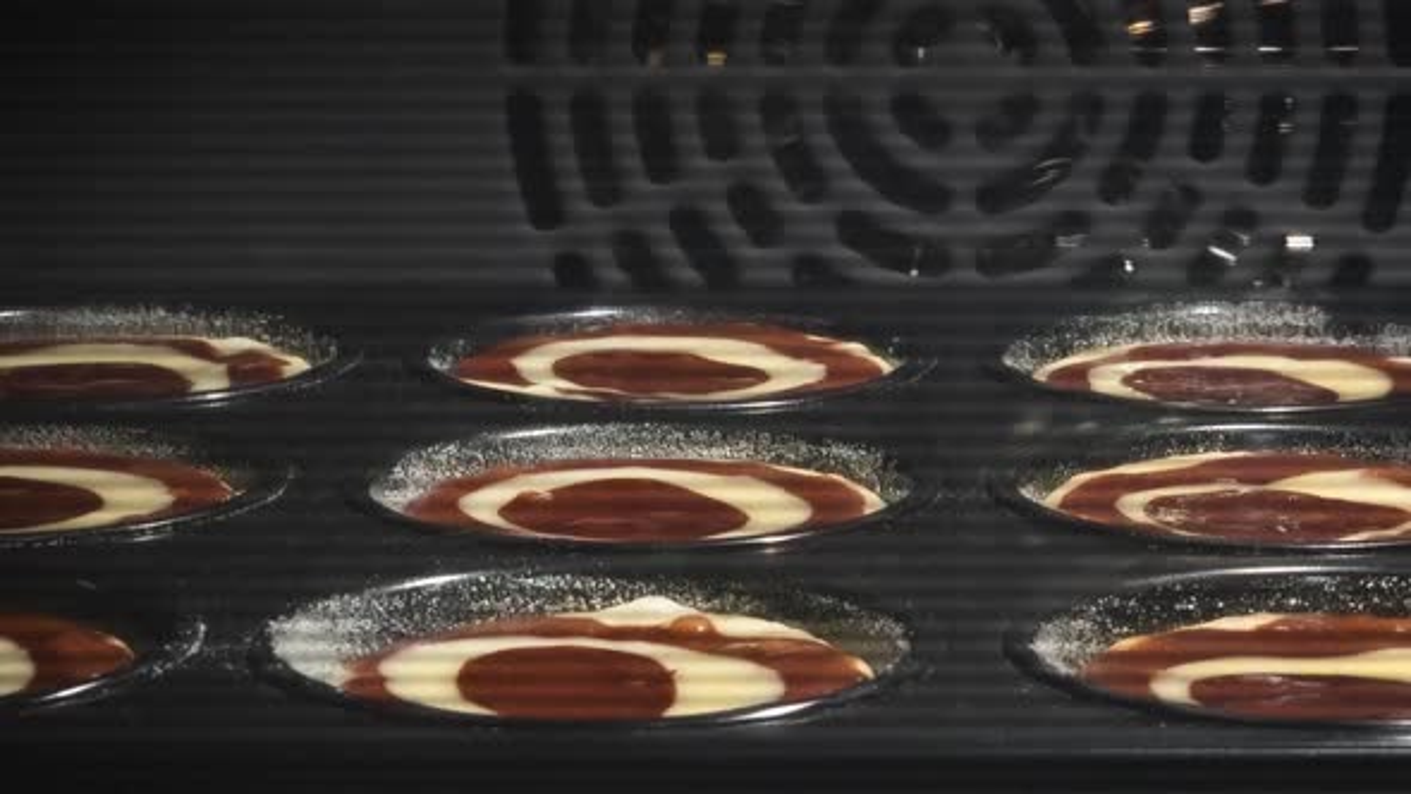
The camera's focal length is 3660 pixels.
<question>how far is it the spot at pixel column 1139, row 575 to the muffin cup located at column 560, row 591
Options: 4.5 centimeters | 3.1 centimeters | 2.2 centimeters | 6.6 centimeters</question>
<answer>6.6 centimeters</answer>
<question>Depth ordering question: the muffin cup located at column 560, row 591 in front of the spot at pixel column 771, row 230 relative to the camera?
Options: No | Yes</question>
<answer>Yes</answer>
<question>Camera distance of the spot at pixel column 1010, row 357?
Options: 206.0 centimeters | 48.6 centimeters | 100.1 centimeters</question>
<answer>48.6 centimeters</answer>
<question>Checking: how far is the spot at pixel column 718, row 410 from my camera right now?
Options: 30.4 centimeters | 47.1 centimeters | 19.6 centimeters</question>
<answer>47.1 centimeters</answer>
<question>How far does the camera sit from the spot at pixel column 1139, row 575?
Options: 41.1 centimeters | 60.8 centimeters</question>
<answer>41.1 centimeters</answer>
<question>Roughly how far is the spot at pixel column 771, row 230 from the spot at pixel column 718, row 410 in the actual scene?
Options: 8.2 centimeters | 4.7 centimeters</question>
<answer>4.7 centimeters</answer>
